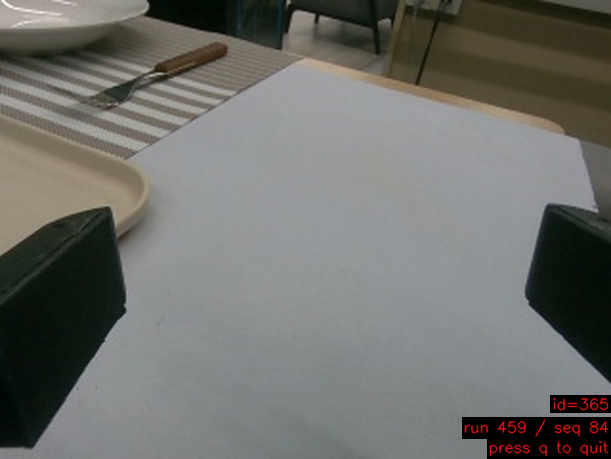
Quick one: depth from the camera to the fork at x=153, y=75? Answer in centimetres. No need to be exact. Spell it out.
Thirty-five centimetres.
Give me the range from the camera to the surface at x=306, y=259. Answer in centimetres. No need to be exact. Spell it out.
Twenty centimetres.
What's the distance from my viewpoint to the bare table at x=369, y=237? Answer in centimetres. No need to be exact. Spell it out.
Twenty-two centimetres.
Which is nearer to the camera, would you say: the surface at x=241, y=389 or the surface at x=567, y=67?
The surface at x=241, y=389.
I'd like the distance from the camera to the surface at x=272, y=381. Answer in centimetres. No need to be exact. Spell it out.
Fourteen centimetres.
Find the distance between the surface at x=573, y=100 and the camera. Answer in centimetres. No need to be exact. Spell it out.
One hundred thirty-two centimetres.
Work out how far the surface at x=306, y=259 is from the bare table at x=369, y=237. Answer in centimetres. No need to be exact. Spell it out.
Four centimetres.
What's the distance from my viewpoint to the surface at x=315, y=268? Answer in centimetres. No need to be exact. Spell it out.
Nineteen centimetres.
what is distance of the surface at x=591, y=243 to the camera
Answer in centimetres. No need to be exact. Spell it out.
Eight centimetres.
